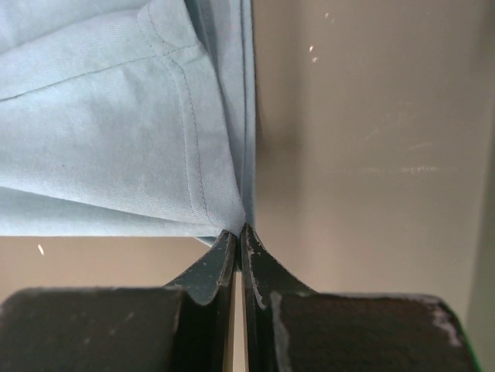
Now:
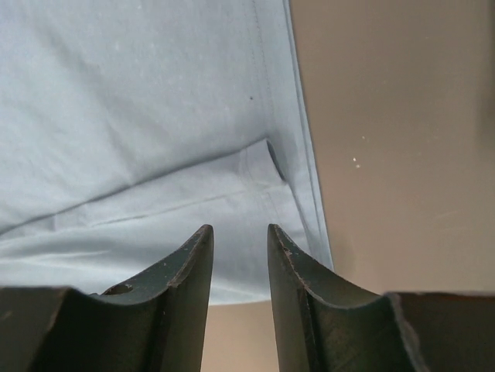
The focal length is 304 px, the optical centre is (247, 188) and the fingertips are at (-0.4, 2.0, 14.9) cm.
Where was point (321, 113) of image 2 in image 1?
out of view
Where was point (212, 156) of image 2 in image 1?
[110, 8]
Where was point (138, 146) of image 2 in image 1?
out of view
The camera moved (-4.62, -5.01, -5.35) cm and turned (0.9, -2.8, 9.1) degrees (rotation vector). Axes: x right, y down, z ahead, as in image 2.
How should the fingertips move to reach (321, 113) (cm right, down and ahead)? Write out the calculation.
Match in image 1: out of view, so can't triangulate
Depth by eye ≈ 19.1 cm
Right of the camera = (x - centre x) * depth / focal length = (321 - 247) * 19.1 / 304 = 4.6 cm
Down from the camera = (y - centre y) * depth / focal length = (113 - 188) * 19.1 / 304 = -4.7 cm
Offset = (right, down, depth) - fingertips = (4.6, -4.7, 19.1) - (-0.4, 2.0, 14.9) = (5.0, -6.7, 4.2) cm
Between the fingers? no
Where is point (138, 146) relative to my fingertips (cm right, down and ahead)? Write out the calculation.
Match in image 1: out of view, so can't triangulate
Depth by eye ≈ 22.5 cm
Right of the camera = (x - centre x) * depth / focal length = (138 - 247) * 22.5 / 304 = -8.1 cm
Down from the camera = (y - centre y) * depth / focal length = (146 - 188) * 22.5 / 304 = -3.1 cm
Offset = (right, down, depth) - fingertips = (-8.1, -3.1, 22.5) - (-0.4, 2.0, 14.9) = (-7.7, -5.1, 7.6) cm
Between the fingers? no
